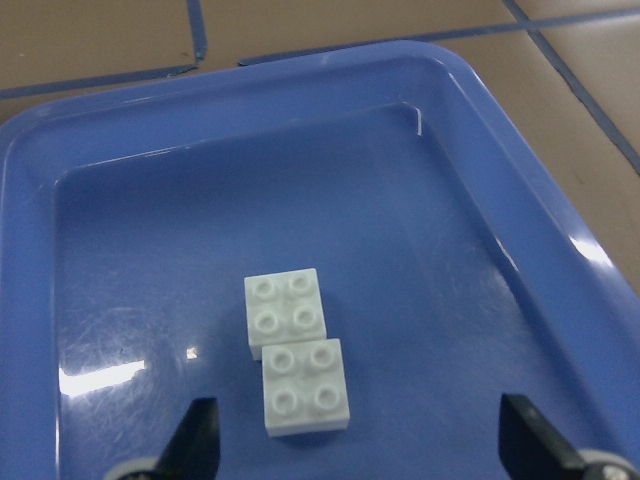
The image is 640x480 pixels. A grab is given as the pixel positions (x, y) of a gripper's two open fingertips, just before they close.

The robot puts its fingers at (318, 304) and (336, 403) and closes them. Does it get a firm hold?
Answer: No

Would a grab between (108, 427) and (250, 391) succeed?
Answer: No

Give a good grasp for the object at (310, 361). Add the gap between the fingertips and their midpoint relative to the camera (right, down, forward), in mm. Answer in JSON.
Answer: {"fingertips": [[227, 368], [360, 340]], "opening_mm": 58, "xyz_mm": [-13, 50, 197]}

